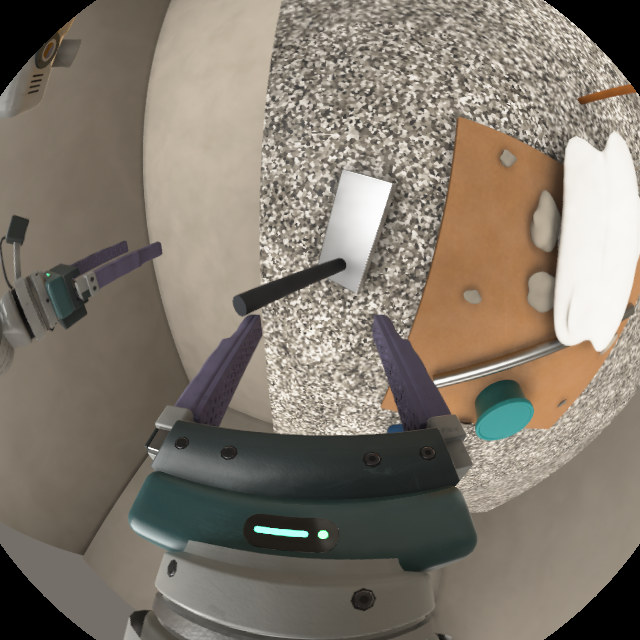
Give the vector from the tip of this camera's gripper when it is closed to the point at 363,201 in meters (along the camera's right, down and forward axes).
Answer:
(0.047, -0.125, 0.049)

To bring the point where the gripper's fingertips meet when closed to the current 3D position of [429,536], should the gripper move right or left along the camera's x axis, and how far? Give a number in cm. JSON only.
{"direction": "right", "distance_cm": 2.4}

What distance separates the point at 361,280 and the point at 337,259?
0.04 metres

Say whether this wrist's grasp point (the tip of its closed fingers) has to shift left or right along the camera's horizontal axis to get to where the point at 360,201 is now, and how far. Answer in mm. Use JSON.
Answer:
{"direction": "right", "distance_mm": 44}

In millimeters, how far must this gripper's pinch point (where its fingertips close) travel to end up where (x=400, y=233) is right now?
158

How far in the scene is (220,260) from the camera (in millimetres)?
1290

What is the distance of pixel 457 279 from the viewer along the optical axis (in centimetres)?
24.1

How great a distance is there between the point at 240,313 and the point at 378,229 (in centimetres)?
15.7

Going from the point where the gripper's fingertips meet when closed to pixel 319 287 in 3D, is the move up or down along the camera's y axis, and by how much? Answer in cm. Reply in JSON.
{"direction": "up", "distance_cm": 4.7}

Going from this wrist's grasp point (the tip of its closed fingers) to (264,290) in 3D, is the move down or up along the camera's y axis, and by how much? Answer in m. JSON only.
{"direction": "up", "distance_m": 0.025}

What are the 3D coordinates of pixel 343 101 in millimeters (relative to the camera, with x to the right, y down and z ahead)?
(26, -238, 178)

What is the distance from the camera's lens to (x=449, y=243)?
0.22m

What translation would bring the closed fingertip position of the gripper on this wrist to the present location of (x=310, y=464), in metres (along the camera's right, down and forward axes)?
(0.000, 0.032, -0.118)

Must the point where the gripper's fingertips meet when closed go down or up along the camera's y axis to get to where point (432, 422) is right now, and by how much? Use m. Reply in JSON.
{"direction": "down", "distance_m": 0.032}

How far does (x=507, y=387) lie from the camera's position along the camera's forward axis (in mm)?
270

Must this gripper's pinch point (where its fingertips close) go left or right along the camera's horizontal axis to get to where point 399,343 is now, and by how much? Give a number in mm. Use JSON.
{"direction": "right", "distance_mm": 46}

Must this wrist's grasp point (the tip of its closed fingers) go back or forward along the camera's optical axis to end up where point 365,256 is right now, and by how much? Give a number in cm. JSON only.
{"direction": "forward", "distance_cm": 7.3}

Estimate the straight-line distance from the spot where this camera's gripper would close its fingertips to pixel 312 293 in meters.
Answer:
0.15

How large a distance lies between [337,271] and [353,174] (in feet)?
0.35

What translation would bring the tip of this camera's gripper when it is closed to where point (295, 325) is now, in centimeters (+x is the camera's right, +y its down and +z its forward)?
(-3.5, 0.5, 18.5)
